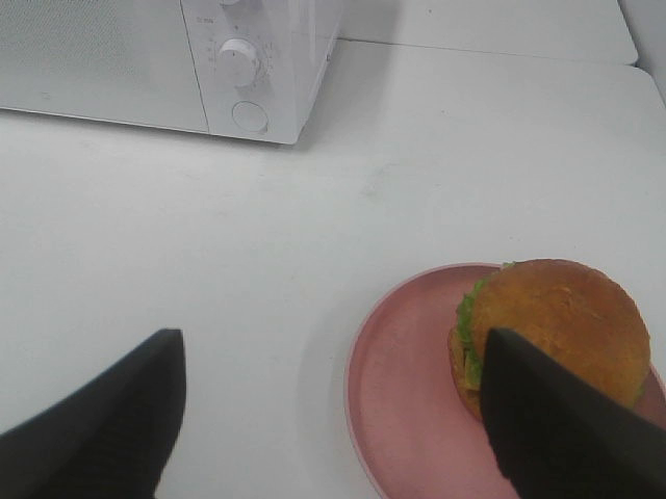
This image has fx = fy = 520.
Q1. Camera view: the burger at <552, 322> left or right of the gripper?
(A) right
(B) left
A1. A

Q2. how much to nudge the hand left or right for the pink plate at <406, 399>
(A) left: 0.056 m
(B) right: 0.056 m
A2. B

Q3. Tell me whether the pink plate at <406, 399> is above or below the gripper axis in the wrist view, and how far.
(A) up: 0.172 m
(B) down: 0.172 m
A3. B

Q4. Distance the end effector must still advance to draw level with the pink plate at <406, 399>?
(A) 0.336 m
(B) 0.199 m
A4. B

